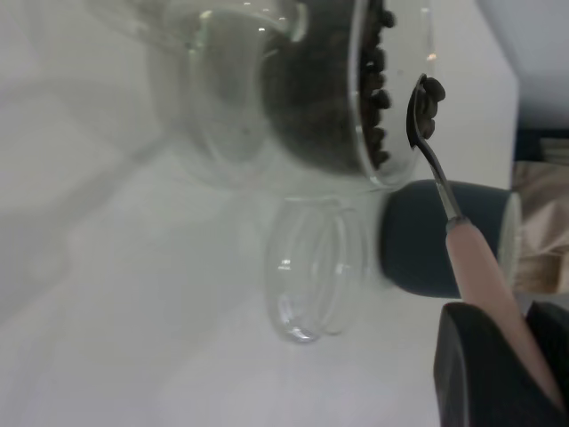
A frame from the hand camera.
Prompt: What's the distance to the spot at (294,285) from the camera position in centimetres?
Response: 32.1 cm

Prompt: what is distance of the spot at (49,84) to the camera
(Unit: centimetres)
Response: 17.8 cm

Prompt: Would the spot at (16,372) be more than 10 cm from the camera in this shot? Yes or no?
Response: yes

